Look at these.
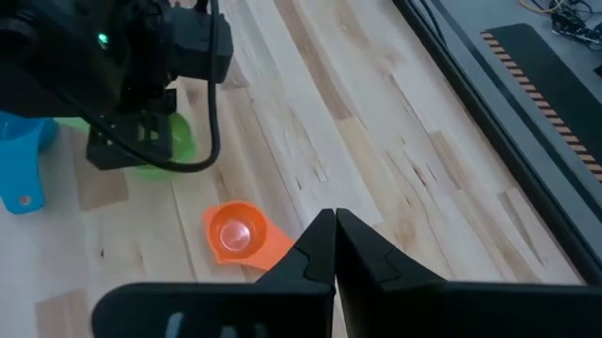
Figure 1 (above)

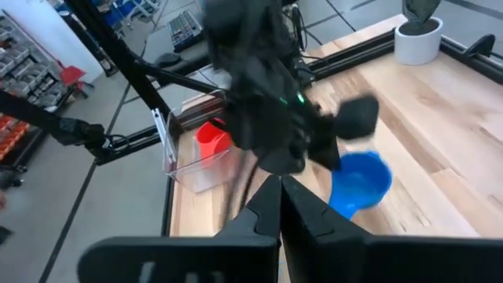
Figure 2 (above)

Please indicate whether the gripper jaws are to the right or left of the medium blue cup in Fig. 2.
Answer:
Left
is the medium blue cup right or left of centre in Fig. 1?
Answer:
Left
